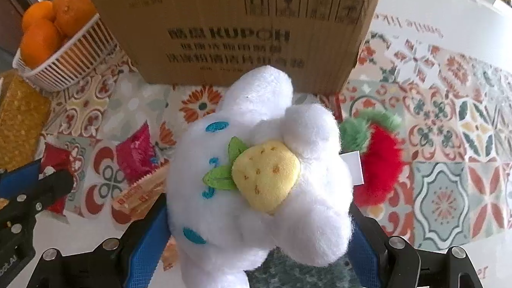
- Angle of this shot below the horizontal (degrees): 69
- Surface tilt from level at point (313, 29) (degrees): 89
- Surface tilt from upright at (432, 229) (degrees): 90
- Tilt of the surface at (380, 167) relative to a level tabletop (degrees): 30
